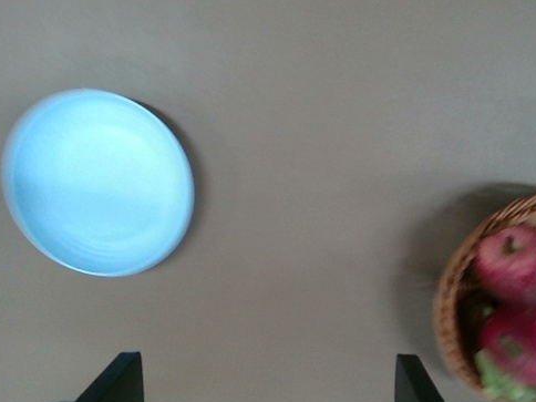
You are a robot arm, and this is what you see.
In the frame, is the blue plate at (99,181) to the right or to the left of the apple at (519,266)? Left.
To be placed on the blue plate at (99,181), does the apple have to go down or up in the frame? Up.
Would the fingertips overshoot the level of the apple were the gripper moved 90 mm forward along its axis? No.
